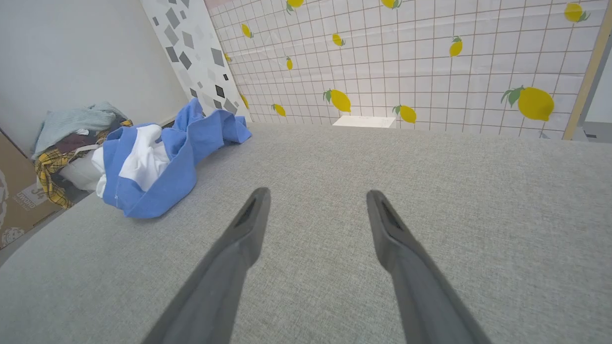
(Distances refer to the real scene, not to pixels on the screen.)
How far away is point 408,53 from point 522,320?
75.8 cm

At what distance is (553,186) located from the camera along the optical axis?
19.5 cm

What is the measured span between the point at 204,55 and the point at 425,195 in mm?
1354

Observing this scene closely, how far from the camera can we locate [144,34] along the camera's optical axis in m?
1.47

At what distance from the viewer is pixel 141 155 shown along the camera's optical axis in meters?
0.30

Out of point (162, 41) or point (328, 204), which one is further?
point (162, 41)

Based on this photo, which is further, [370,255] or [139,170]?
[139,170]

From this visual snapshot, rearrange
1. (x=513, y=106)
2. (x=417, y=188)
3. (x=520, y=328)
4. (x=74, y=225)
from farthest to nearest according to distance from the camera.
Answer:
(x=513, y=106) → (x=74, y=225) → (x=417, y=188) → (x=520, y=328)

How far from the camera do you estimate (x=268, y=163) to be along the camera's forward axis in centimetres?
33.4

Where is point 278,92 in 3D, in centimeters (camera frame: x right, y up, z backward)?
(-12.3, 36.1, -110.9)

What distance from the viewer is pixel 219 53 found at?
1173 mm

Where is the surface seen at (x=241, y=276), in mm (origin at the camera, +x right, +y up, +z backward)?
(-19, -30, -71)

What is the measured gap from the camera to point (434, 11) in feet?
2.04

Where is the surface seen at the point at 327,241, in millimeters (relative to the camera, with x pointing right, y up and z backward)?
(18, -57, -198)

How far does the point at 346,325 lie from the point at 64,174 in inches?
67.66

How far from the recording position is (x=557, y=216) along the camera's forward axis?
0.17m

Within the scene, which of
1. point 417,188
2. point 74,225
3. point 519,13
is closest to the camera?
point 417,188

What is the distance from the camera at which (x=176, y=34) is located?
4.155ft

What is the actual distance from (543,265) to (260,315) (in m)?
0.18

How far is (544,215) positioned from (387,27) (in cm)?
70.5

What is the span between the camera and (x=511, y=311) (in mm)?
129

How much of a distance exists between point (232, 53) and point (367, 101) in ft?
2.23

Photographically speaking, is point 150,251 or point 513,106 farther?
point 513,106
